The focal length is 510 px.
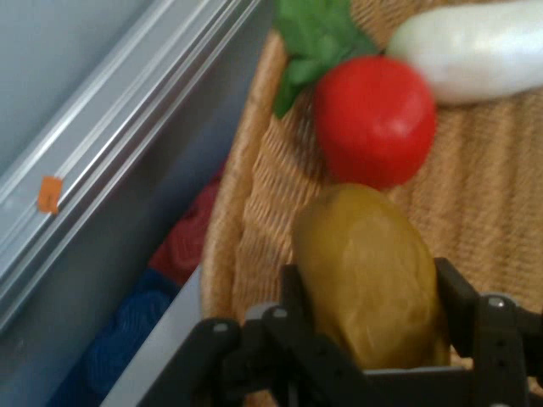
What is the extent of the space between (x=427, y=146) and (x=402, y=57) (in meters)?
0.059

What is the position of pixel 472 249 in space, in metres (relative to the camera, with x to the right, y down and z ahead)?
(0.118, 0.028, 0.304)

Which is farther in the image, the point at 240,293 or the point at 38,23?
the point at 38,23

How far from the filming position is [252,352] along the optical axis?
0.129 m

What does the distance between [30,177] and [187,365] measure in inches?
12.39

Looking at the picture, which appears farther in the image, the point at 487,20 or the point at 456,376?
the point at 487,20

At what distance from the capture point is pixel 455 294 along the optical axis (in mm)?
152

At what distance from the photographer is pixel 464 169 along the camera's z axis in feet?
1.056

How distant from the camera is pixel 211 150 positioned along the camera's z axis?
0.613 m

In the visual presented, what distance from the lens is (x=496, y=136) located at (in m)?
0.328

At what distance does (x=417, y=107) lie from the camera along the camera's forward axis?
0.283m

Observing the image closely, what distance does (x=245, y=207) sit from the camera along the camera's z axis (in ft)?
1.014

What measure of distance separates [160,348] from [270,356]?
19.3 centimetres

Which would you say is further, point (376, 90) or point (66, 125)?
point (66, 125)

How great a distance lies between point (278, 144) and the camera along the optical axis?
0.329m

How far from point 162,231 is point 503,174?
39.3 cm

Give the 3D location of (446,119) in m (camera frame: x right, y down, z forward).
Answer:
(0.113, -0.054, 0.334)

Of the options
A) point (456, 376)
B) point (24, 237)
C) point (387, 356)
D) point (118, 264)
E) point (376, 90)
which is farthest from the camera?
point (118, 264)

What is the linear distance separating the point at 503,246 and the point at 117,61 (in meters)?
0.314

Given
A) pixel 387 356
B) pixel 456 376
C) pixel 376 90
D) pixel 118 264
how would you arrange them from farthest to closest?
pixel 118 264 > pixel 376 90 > pixel 387 356 > pixel 456 376

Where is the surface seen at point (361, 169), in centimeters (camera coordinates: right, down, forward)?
(5.2, -1.9, 29.5)

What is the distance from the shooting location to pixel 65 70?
1.349 ft

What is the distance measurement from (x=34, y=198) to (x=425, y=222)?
0.274m
